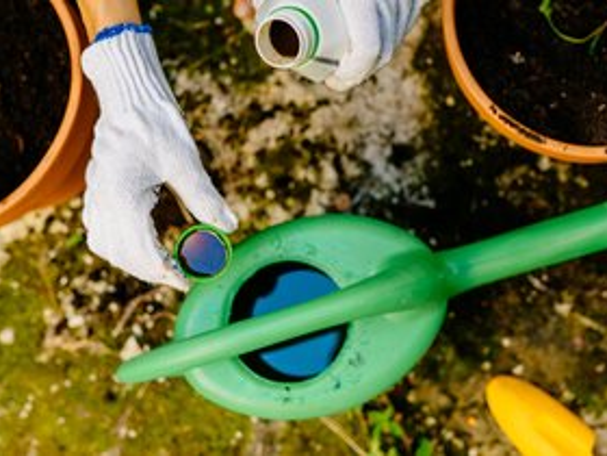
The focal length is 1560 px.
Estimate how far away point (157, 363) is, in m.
1.105
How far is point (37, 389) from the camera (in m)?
1.338
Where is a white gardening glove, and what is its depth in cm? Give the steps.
Position in the image: (139, 159)
Endpoints: (124, 27), (155, 281)
Size in the image = sqrt((155 - 124)**2 + (281 - 27)**2) = 256 px
Real size ~ 17.9 cm
Depth = focal length * real size / size in the image = 1560 * 17.9 / 256 = 109.1 cm
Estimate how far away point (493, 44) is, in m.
1.207
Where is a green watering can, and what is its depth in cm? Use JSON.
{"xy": [397, 292], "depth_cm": 111.6}
